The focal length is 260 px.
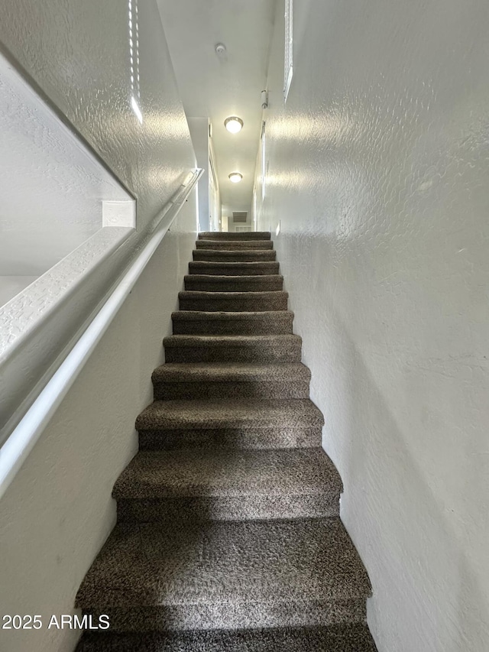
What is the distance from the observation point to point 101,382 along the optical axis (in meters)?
0.90

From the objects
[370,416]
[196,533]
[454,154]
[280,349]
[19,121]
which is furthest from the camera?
[280,349]

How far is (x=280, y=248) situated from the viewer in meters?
2.57

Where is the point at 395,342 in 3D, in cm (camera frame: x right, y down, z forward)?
(39, 4, 67)

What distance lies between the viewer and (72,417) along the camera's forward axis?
2.46 ft

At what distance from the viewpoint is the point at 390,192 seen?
685 mm

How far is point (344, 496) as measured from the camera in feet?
3.18

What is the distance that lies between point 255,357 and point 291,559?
100cm

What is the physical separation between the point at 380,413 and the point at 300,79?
6.64 ft

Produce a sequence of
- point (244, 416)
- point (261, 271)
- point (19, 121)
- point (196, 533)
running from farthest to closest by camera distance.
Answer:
1. point (261, 271)
2. point (244, 416)
3. point (196, 533)
4. point (19, 121)

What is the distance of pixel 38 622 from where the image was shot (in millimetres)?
627

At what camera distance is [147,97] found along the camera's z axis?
1253 millimetres

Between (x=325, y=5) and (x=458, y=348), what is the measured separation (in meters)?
1.63

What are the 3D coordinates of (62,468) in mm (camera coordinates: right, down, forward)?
(-497, 387, 715)

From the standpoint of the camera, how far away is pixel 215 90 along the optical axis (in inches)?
140

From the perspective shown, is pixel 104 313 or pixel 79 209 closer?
pixel 104 313

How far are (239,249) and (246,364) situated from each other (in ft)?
6.02

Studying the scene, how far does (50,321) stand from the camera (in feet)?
1.81

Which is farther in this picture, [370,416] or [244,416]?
[244,416]

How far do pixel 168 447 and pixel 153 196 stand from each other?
1251mm

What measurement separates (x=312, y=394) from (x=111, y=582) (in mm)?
1052

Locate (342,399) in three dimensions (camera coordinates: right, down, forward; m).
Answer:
(0.38, 0.28, 1.00)

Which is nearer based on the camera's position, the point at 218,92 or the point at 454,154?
the point at 454,154
